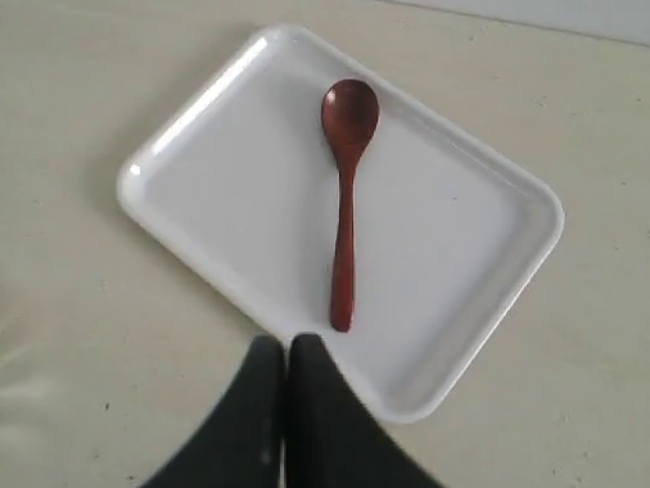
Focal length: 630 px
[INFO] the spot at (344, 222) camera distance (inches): 16.6
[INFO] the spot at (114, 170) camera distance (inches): 17.4
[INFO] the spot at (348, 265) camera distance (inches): 16.2
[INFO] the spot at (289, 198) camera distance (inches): 17.1
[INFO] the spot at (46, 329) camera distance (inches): 16.1
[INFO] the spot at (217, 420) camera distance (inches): 3.4
